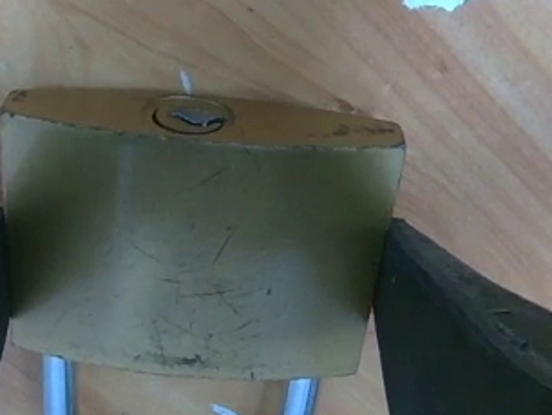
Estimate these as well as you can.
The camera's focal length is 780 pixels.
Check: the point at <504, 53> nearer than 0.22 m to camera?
yep
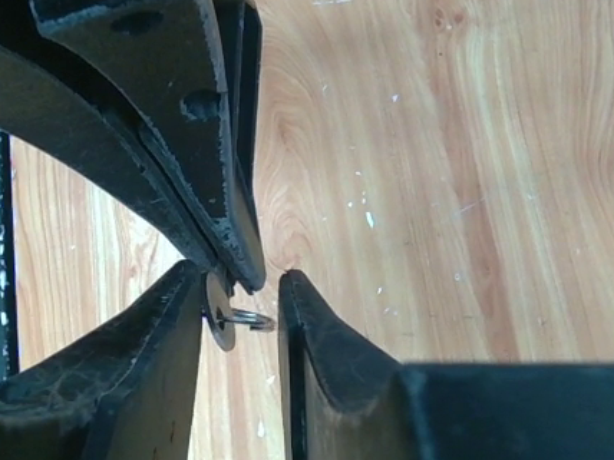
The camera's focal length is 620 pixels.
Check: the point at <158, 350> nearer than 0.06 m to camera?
nope
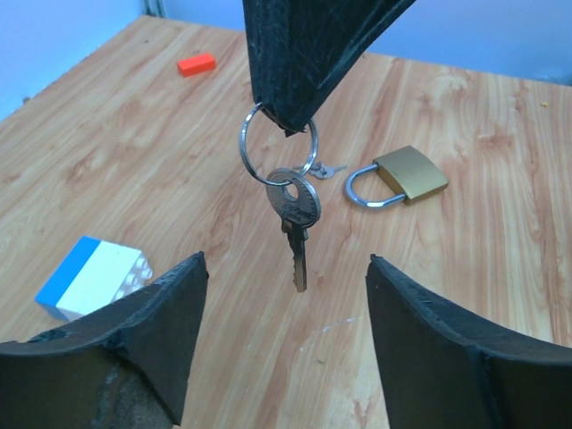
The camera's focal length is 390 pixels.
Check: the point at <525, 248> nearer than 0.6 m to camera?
yep
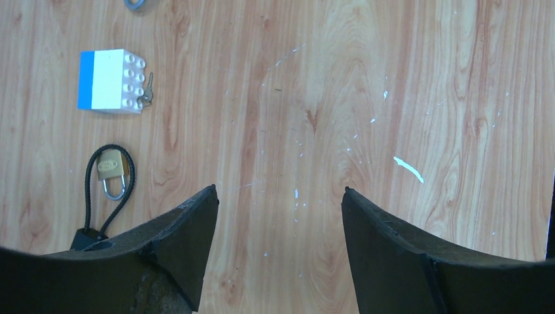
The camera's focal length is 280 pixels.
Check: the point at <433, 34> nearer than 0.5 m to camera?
yep
